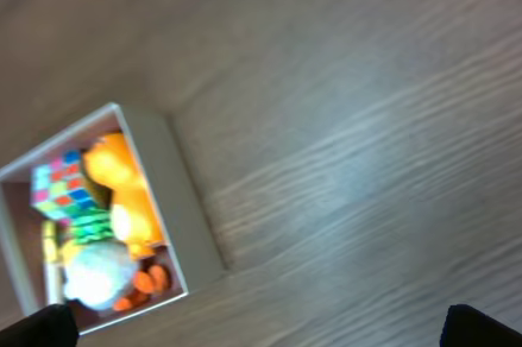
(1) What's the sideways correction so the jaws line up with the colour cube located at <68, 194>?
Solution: left by 19.6 cm
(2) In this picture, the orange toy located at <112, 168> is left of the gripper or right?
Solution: left
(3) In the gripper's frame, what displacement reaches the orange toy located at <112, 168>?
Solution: left by 14.9 cm / down by 7.8 cm / forward by 29.9 cm
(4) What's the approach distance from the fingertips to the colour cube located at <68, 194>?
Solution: 29.1 cm
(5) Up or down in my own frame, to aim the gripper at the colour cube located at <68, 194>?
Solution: down
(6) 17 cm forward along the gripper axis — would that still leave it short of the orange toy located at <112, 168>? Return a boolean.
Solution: true
